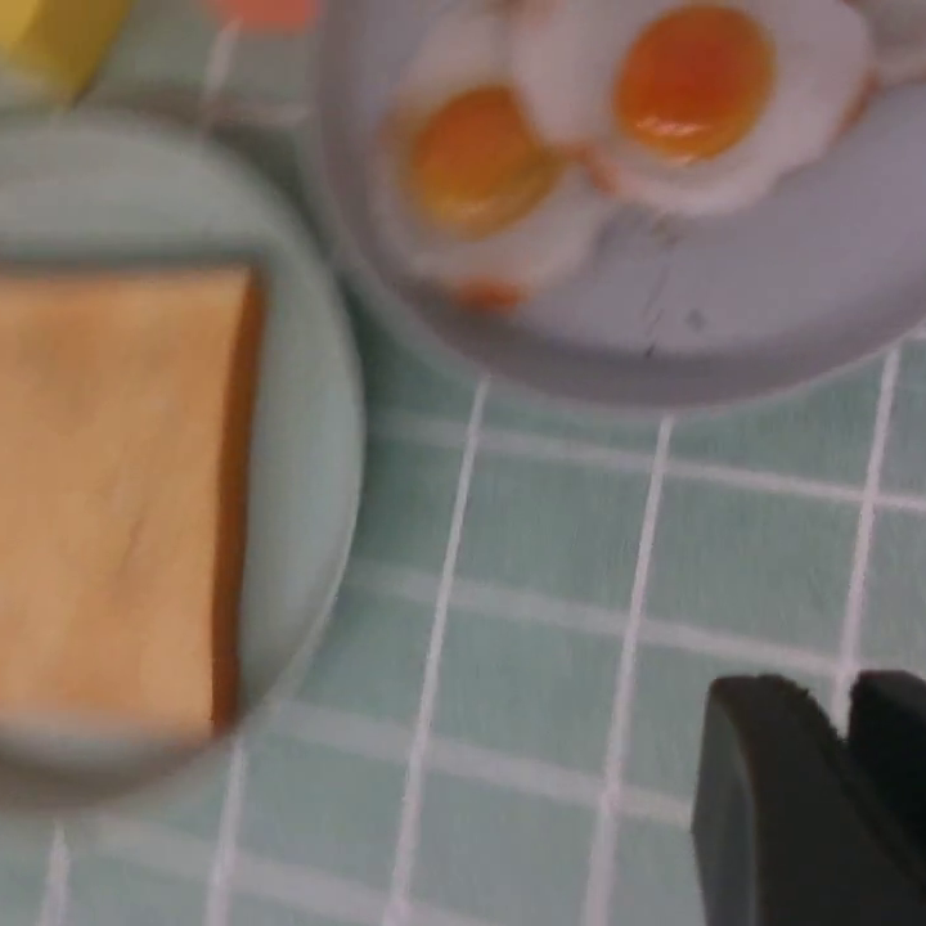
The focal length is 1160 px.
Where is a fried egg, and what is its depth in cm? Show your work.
Location: (488, 207)
Opposite edges: (372, 216), (535, 128)
Apparent size = √((535 - 372)² + (216 - 128)²) = 185 px
True size ≈ 4.9 cm
Distance from the camera = focal length · true size / apparent size = 1160 · 4.9 / 185 = 30.7 cm
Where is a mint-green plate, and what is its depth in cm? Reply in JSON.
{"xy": [94, 190], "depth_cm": 34.6}
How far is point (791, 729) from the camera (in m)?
0.098
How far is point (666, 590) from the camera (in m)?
0.291
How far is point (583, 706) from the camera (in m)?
0.293
